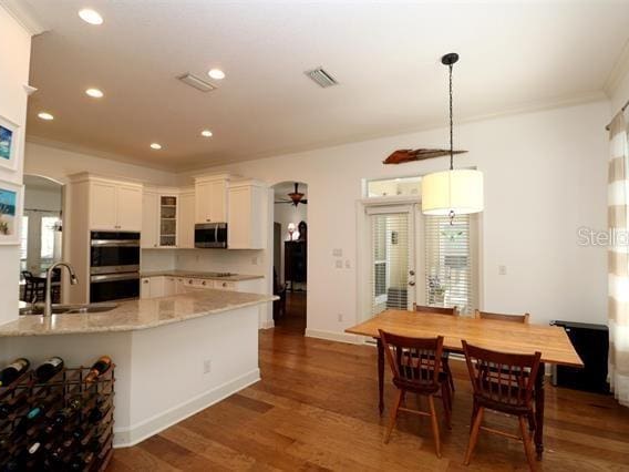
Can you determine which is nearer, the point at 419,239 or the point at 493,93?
the point at 493,93

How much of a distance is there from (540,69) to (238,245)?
4615 millimetres

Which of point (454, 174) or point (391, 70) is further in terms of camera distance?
point (391, 70)

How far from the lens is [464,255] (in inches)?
159

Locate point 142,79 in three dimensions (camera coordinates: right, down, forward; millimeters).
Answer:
(-1649, -1508, 3161)

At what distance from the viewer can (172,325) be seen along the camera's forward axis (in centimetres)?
265

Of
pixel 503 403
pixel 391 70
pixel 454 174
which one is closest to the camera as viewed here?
pixel 503 403

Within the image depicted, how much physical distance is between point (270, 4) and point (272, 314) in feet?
16.4

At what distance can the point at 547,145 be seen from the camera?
353 cm

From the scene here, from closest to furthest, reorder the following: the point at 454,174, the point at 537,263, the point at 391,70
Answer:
the point at 454,174, the point at 391,70, the point at 537,263

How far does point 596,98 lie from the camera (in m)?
3.24

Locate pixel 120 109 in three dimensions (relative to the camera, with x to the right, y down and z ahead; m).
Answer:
(-2.29, -1.50, 3.90)

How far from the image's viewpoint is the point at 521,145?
145 inches

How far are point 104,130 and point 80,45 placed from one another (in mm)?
2238

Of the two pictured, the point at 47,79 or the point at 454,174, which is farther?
the point at 47,79

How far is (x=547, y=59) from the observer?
2679 millimetres

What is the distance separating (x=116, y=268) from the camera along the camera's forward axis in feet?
17.5

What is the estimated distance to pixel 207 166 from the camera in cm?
653

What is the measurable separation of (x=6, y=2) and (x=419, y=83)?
3154 mm

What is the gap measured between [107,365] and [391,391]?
2448mm

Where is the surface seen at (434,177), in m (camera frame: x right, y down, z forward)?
(0.97, -0.47, 2.53)

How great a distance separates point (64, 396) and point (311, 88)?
319 cm

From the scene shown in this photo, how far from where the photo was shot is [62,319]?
2.31 m
